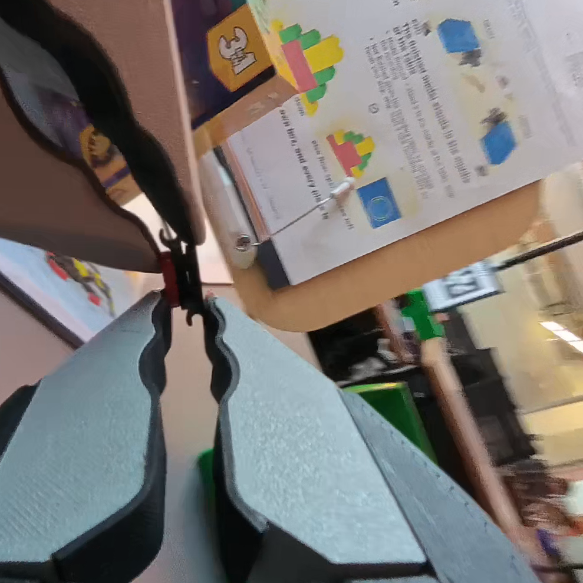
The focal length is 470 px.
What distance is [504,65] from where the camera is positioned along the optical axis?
0.403 metres

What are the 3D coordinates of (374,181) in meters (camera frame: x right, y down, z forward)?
(0.052, -0.076, 0.371)

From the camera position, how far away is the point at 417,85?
1.255 ft

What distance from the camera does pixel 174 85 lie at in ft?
0.323

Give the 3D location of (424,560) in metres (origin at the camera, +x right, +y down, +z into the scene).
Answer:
(0.017, 0.037, 0.067)

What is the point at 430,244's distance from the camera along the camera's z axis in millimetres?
380

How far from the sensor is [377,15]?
0.378m

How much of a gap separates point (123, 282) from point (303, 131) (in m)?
0.168

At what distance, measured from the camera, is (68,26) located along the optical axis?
79mm

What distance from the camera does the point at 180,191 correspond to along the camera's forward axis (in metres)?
0.108

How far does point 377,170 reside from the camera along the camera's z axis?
1.221ft

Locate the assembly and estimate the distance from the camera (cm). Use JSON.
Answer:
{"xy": [178, 269], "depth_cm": 12.6}
